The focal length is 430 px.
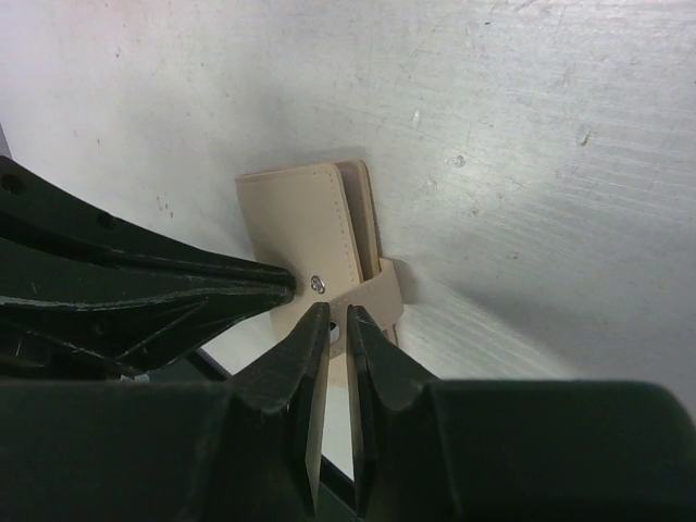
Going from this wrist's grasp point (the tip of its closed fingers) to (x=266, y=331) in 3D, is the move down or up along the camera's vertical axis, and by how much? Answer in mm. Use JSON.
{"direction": "down", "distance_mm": 26}

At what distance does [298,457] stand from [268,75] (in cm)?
17.0

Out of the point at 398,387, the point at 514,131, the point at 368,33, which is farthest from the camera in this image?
the point at 368,33

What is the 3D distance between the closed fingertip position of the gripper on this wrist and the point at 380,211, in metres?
0.05

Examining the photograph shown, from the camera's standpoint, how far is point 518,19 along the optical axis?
115 millimetres

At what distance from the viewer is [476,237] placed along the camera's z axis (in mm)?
146

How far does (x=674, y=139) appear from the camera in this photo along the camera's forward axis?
0.10 meters

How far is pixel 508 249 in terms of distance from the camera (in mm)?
140

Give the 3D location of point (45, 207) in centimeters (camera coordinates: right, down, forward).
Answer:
(-10.8, -1.9, 15.2)

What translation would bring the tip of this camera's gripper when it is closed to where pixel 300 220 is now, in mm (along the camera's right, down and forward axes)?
(-16, -35, 33)

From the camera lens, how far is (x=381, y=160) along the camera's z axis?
0.16m

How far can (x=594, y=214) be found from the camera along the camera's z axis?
0.12 metres

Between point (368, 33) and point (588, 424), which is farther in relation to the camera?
point (368, 33)

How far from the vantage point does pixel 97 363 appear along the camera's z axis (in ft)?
0.59

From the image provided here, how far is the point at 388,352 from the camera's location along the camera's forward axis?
98mm

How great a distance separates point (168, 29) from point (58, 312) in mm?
162

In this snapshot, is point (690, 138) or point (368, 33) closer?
point (690, 138)

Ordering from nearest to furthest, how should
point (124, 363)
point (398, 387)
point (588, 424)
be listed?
point (588, 424)
point (398, 387)
point (124, 363)

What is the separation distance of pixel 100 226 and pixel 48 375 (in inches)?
2.65

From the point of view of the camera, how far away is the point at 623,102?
0.346 ft

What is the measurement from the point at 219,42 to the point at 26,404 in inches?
8.26

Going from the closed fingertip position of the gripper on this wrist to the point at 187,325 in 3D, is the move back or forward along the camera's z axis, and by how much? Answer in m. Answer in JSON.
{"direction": "forward", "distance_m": 0.044}

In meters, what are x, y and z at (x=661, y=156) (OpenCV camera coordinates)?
(0.078, -0.025, 0.104)

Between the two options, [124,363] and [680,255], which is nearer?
[680,255]

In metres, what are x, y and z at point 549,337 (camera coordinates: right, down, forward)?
(0.067, 0.026, 0.140)

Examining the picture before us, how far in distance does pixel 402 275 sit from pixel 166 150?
0.620 feet

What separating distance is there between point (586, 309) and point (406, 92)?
91 mm
